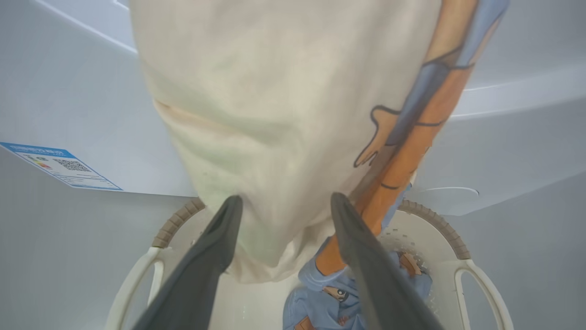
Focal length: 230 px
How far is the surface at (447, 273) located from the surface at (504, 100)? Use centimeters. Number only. 15.6
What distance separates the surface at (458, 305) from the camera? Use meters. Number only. 0.185
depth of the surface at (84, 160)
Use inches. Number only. 8.1
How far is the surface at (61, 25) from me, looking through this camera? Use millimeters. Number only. 94
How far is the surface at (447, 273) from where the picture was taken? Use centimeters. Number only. 20.0
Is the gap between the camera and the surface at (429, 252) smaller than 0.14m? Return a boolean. false
